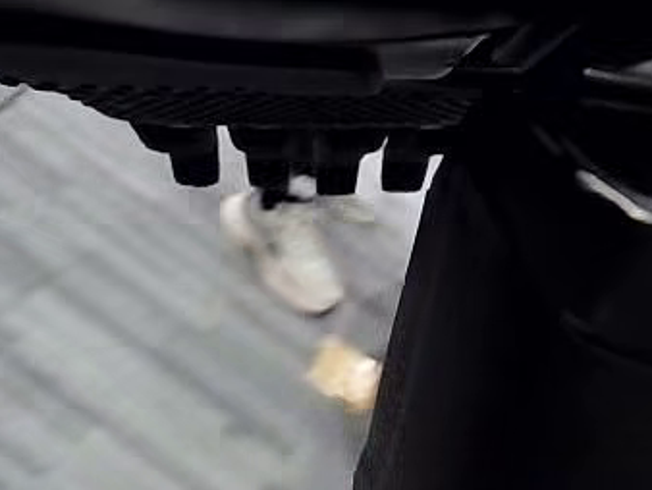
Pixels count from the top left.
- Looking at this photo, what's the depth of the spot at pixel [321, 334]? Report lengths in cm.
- 107.5 cm
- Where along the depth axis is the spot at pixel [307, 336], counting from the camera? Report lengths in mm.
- 1049 mm
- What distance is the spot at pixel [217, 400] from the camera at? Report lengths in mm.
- 845 mm
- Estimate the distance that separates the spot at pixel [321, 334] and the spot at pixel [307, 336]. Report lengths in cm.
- 3.5 cm
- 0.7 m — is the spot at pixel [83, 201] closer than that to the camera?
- No
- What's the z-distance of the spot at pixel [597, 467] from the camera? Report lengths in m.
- 0.064 m
